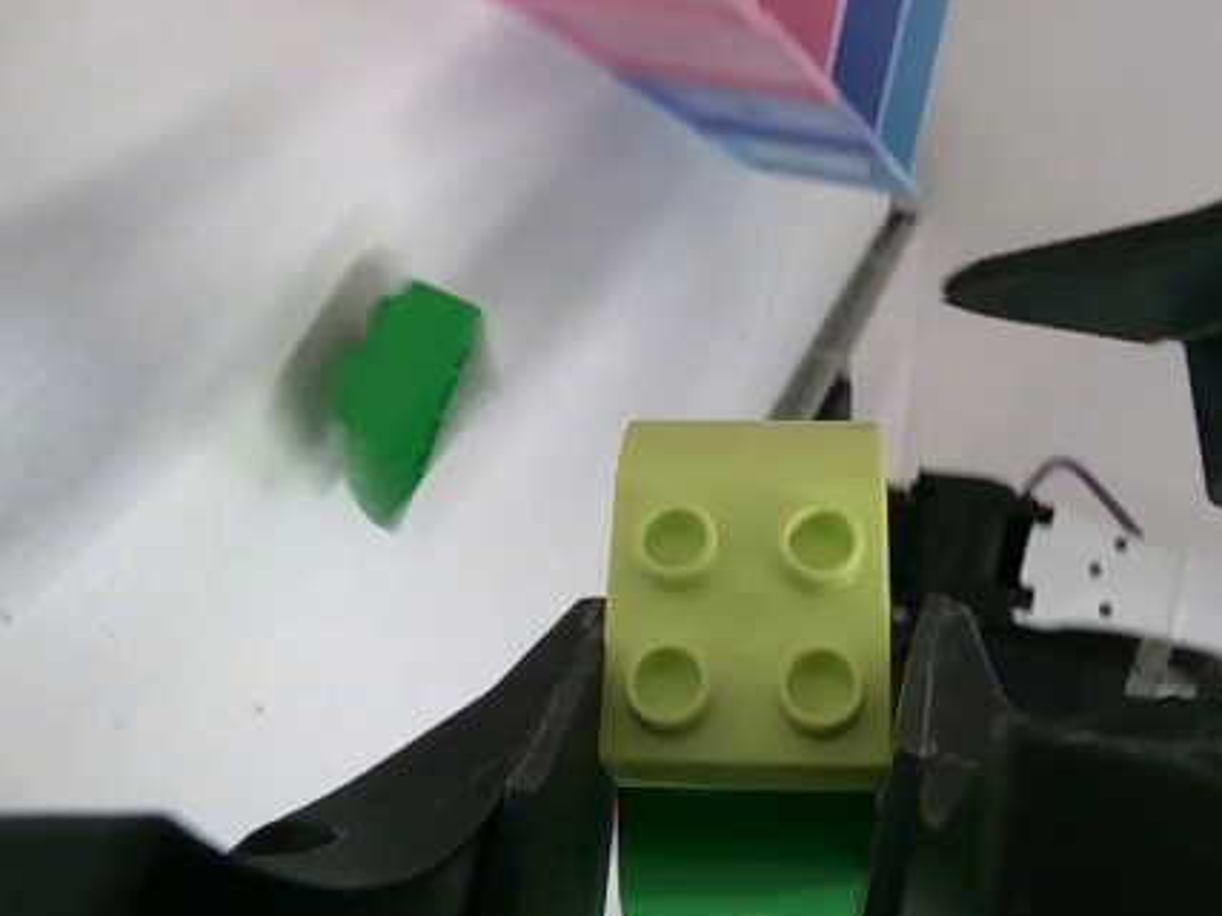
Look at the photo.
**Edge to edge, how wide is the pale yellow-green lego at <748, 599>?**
Somewhere near 1.2 in.

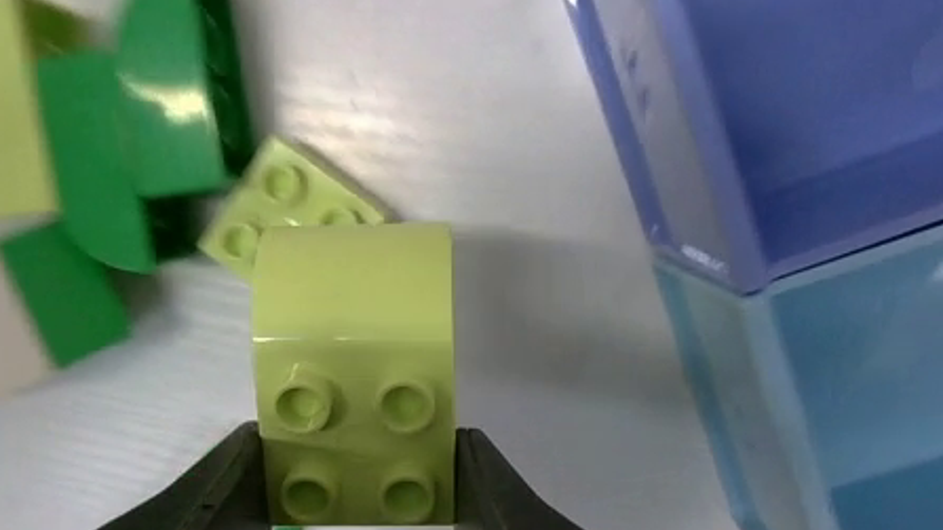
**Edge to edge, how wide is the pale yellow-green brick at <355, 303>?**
Somewhere near 1.2 in.

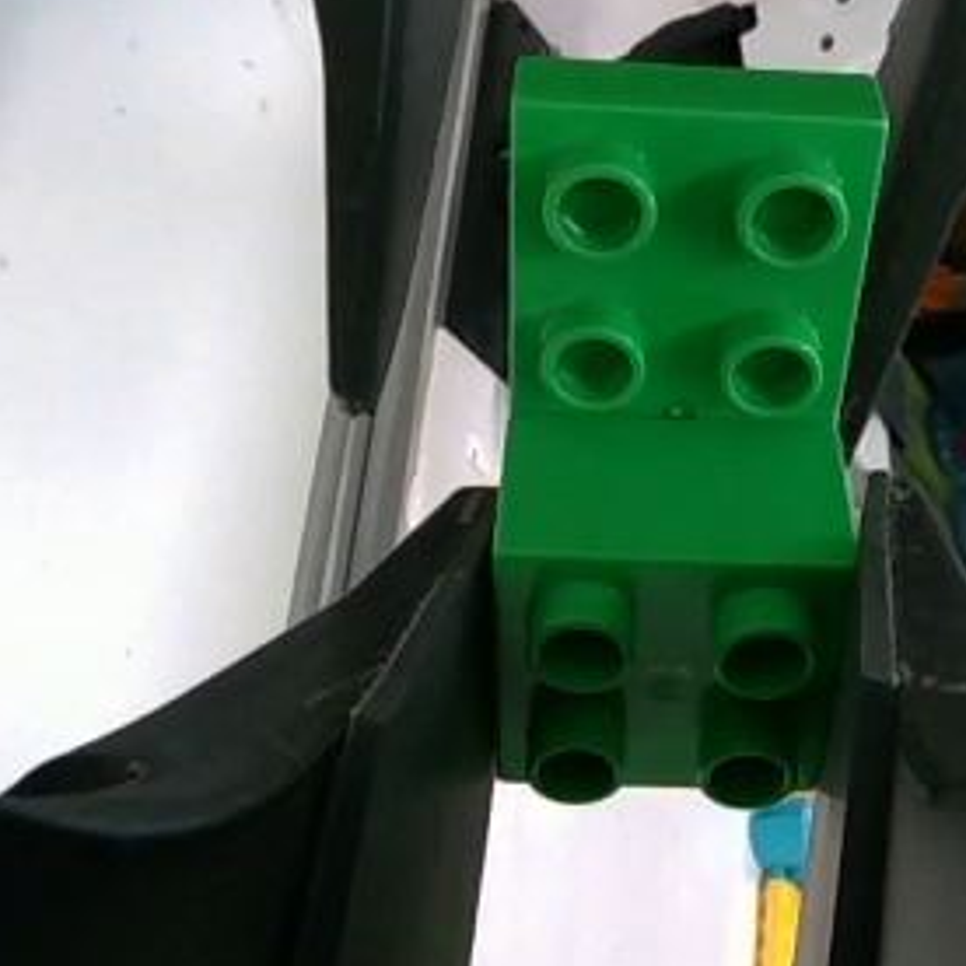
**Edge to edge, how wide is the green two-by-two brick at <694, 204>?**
Somewhere near 1.2 in.

